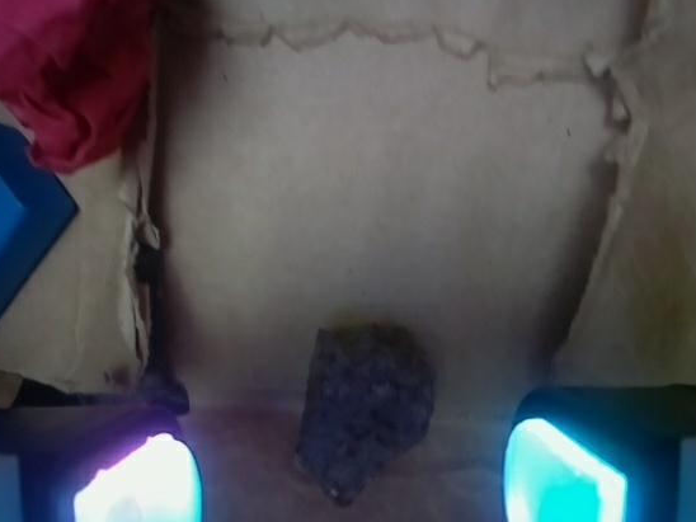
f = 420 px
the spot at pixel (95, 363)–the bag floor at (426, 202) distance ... 0.097 m
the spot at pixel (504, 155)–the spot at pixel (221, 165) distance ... 0.069 m
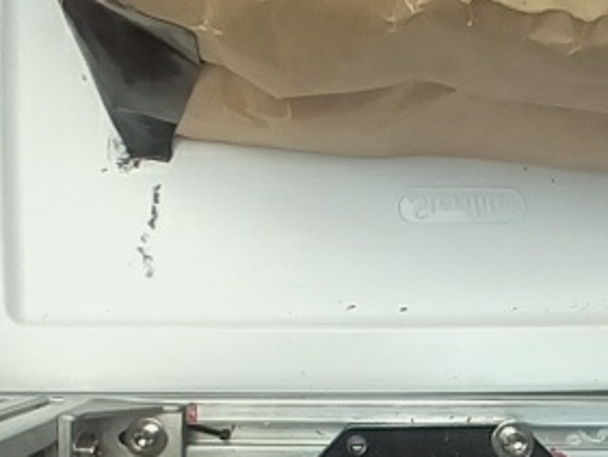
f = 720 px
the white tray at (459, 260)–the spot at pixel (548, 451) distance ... 0.082 m
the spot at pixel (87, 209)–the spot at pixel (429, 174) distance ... 0.139 m
